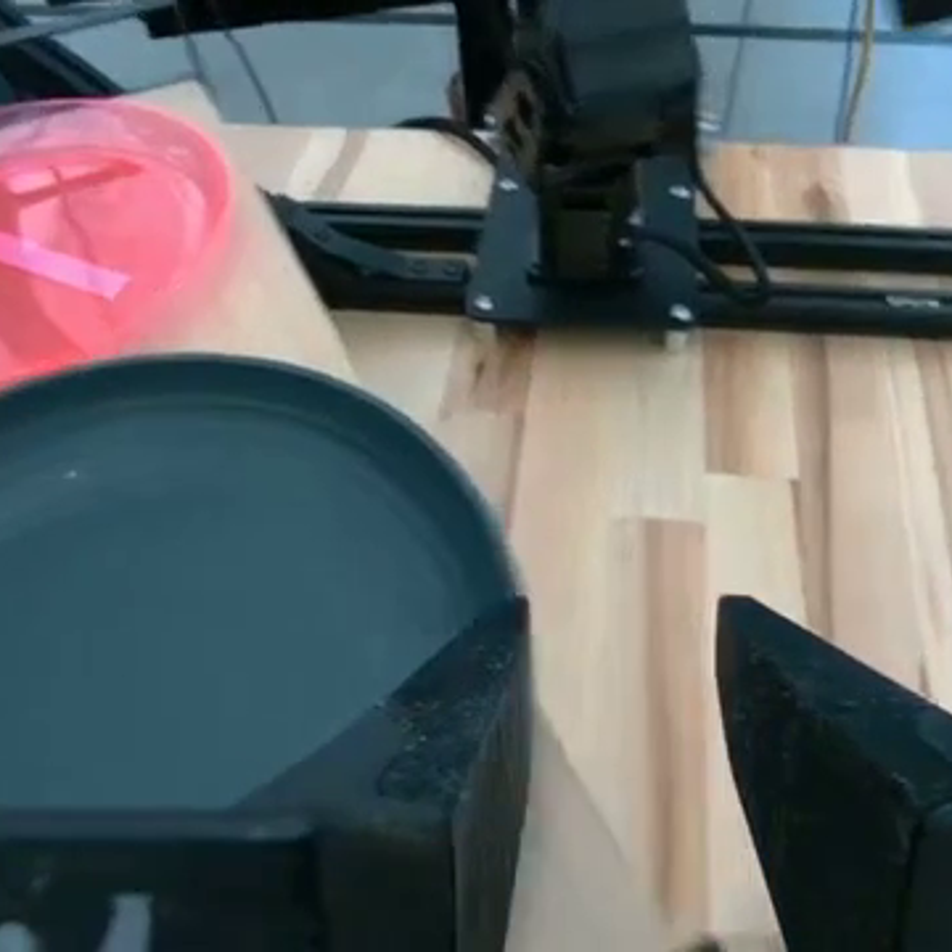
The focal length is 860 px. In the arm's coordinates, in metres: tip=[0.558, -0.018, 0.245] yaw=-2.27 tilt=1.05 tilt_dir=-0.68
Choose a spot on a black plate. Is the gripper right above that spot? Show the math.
Black plate: at (109, 591)
Where the gripper would land: (610, 855)
Error right in the picture ≈ -0.122 m
Error up in the picture ≈ 0.057 m
Picture right, in the arm's axes = (cos(yaw), sin(yaw)) = (cos(-2.27), sin(-2.27)) = (-0.644, -0.765)
Picture up, in the arm's axes = (-sin(yaw), cos(yaw)) = (0.765, -0.644)
Move = error right × picture right + error up × picture up = -0.122 × (-0.644, -0.765) + 0.057 × (0.765, -0.644) = (0.122, 0.057) m
New position = tip + move = (0.558, -0.018) + (0.122, 0.057) = (0.680, 0.039) m
Distance to move = √(0.122² + 0.057²) = 0.135 m
Lined up (within 0.02 m)? 0.135 ≥ 0.02, so no
